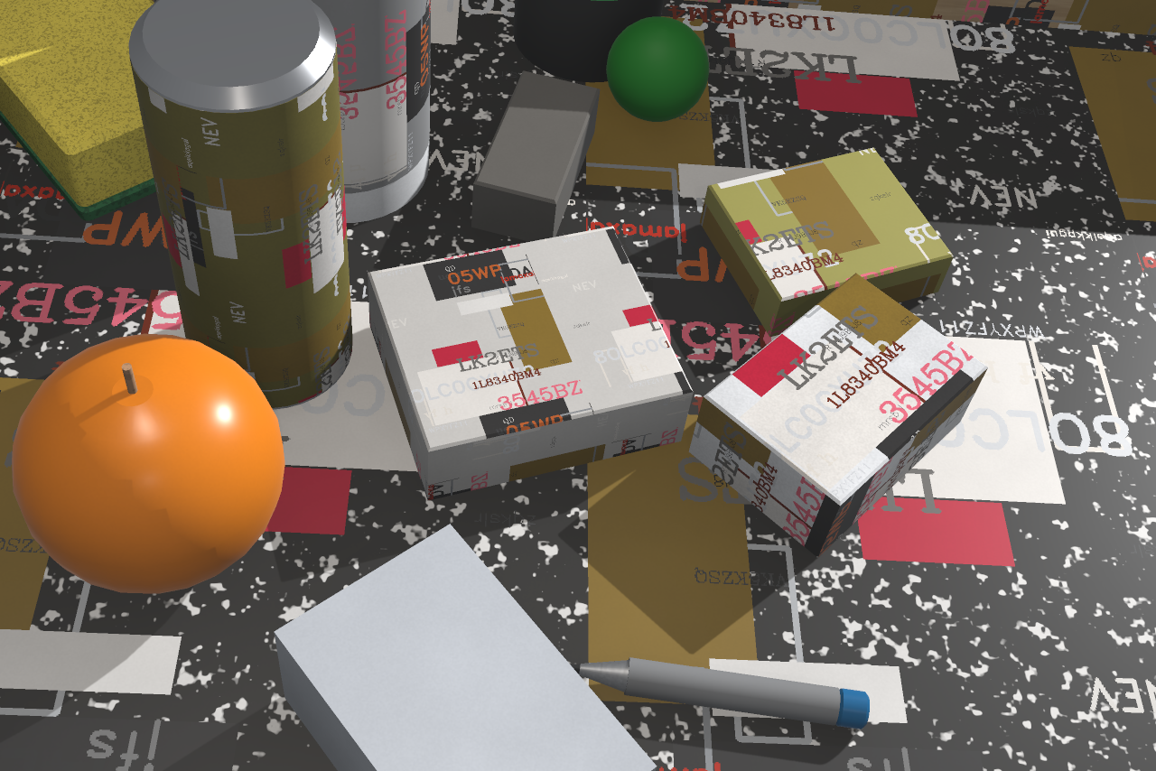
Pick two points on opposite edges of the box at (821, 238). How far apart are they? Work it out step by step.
Real size: about 7.3 cm
Endpoints: (725, 265), (920, 212)
Apparent size = sqrt((920 - 725)^2 + (265 - 212)^2) = 202 px
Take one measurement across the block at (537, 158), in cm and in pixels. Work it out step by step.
Real size: about 3.3 cm
Endpoints: (492, 141), (578, 174)
Apparent size = sqrt((578 - 492)^2 + (174 - 141)^2) = 92 px
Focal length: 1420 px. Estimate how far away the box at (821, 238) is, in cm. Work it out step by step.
Distance from the camera = focal length * real size / apparent size = 1420 * 7.3 / 202 = 51.3 cm
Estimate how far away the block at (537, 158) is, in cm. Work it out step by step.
Distance from the camera = focal length * real size / apparent size = 1420 * 3.3 / 92 = 50.9 cm
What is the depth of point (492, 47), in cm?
58.1
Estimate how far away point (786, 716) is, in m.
0.405
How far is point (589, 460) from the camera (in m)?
0.457
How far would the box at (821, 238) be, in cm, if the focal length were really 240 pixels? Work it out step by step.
Distance from the camera = focal length * real size / apparent size = 240 * 7.3 / 202 = 8.7 cm
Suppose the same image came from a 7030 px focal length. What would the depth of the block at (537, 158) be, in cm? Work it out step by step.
Distance from the camera = focal length * real size / apparent size = 7030 * 3.3 / 92 = 252.2 cm
